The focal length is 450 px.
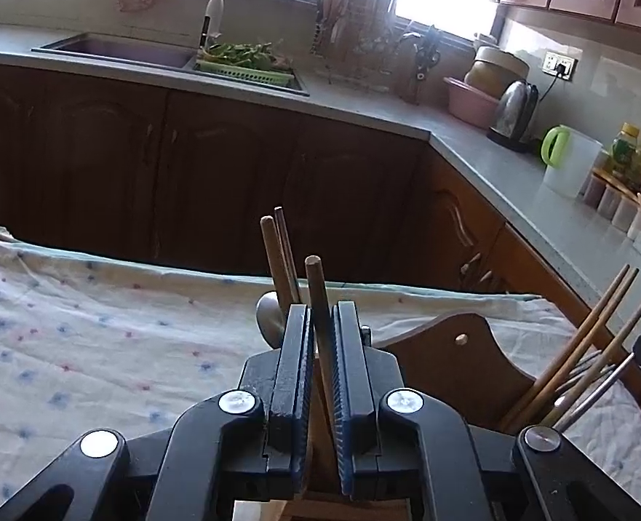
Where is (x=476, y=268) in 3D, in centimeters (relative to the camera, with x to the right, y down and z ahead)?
(33.0, 2.2, 91.8)

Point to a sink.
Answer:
(119, 49)

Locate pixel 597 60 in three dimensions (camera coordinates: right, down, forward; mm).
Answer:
(940, -635, 1186)

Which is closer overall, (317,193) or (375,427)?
(375,427)

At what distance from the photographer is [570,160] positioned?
97.3 cm

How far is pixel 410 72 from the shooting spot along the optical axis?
1.462 metres

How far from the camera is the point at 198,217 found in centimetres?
124.4

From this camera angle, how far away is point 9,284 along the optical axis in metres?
0.367

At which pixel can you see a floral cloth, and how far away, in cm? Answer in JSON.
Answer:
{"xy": [45, 379], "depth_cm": 30.3}

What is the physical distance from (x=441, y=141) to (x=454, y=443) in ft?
3.764

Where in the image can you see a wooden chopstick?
(315, 279)

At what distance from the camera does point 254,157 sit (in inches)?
45.93

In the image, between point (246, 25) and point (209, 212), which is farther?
point (246, 25)

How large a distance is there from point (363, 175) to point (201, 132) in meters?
0.461

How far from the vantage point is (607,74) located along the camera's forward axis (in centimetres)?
114.8

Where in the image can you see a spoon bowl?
(270, 315)

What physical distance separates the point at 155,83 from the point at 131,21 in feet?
1.953

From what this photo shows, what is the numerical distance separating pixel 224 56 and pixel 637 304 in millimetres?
1187

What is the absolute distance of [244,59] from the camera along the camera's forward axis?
118.0cm

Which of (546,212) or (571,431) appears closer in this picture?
(571,431)

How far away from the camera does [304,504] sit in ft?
0.601
